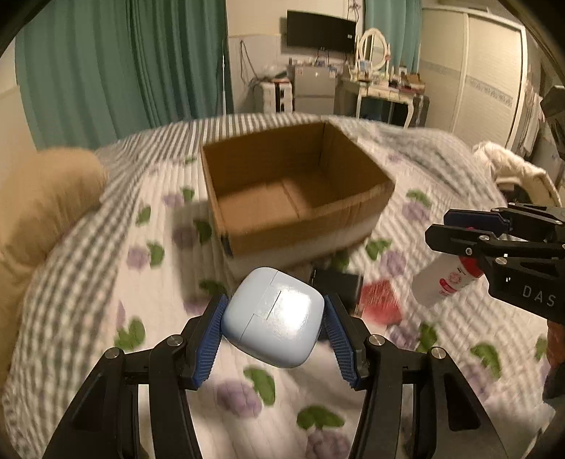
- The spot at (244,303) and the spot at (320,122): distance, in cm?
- 34.2 centimetres
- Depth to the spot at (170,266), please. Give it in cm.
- 26.2 centimetres
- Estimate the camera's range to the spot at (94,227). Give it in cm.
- 21.3 centimetres
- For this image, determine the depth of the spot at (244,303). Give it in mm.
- 97 millimetres
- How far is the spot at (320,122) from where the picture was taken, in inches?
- 13.6 inches
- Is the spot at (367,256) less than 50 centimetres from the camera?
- yes
